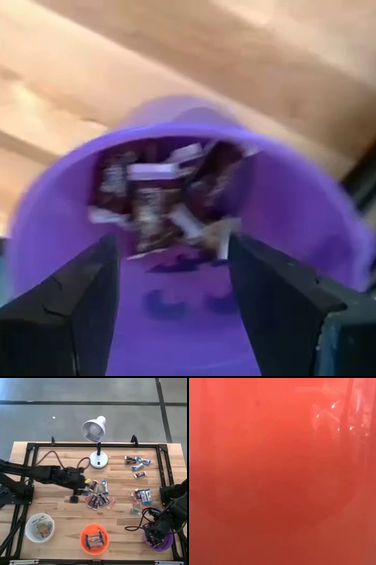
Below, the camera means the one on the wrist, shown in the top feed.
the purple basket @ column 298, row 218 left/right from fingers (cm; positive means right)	+6.9
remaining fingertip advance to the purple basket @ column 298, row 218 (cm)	6.6
